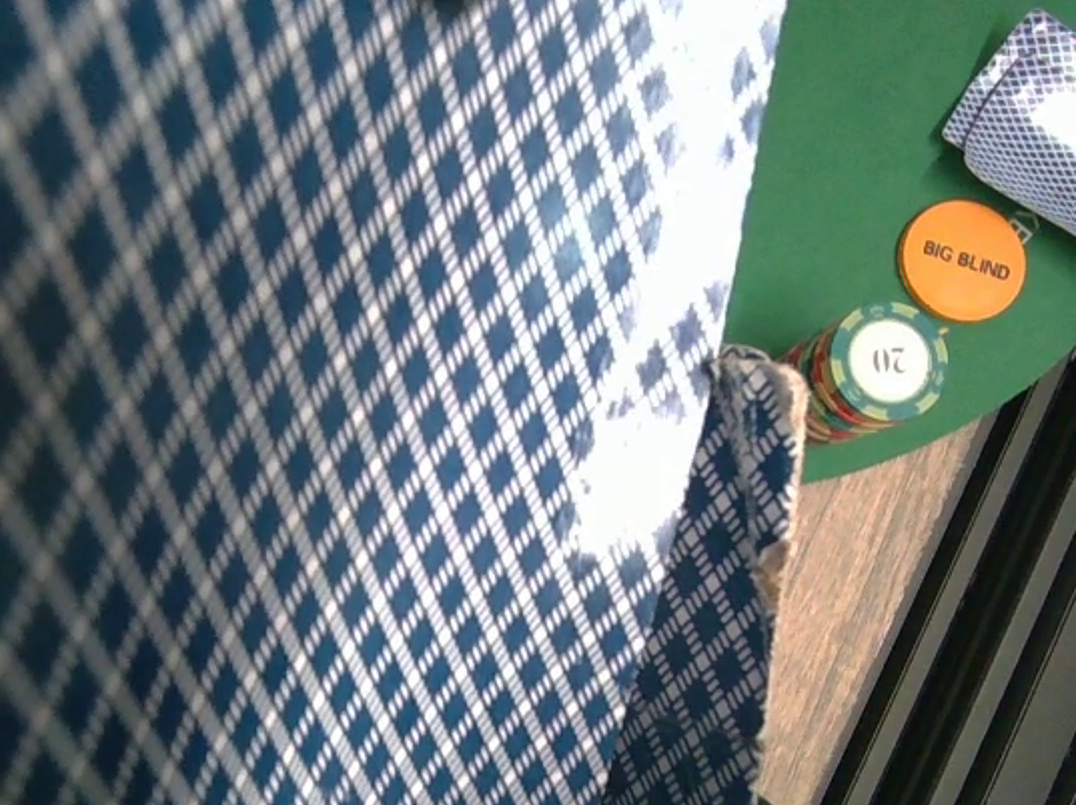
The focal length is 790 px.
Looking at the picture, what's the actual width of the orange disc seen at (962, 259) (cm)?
Approximately 5.1 centimeters.
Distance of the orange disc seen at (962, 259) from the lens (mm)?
Approximately 304 millimeters.
